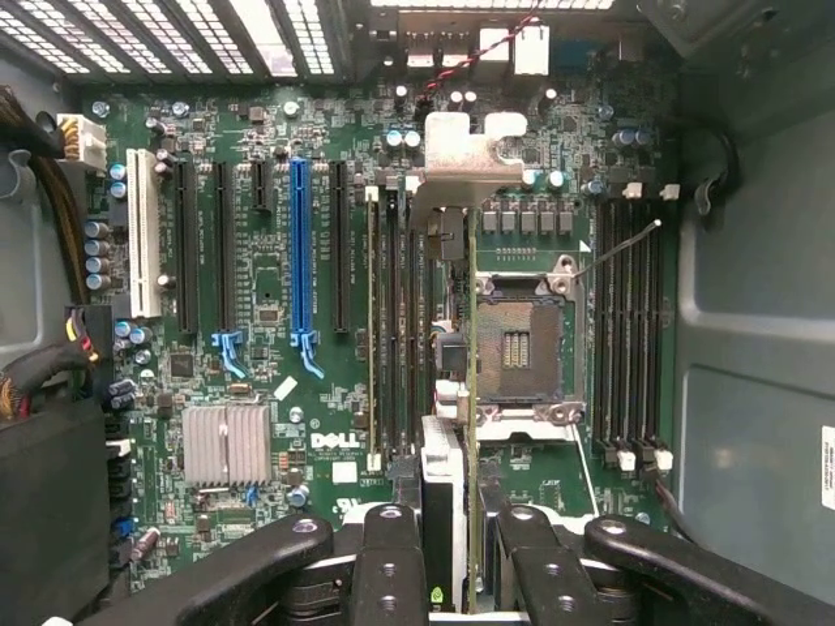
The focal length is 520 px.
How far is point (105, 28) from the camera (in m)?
0.213
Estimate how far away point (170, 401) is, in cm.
27.7
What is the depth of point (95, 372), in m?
0.253
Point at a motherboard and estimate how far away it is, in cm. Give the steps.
Position in the image: (294, 326)
Endpoints: (116, 339), (669, 311)
Apparent span = sqrt((669 - 116)^2 + (339 - 311)^2) = 554 px
Physical span: about 30.2 cm
Depth = focal length * physical span / apparent span = 520 * 30.2 / 554 = 28.3 cm
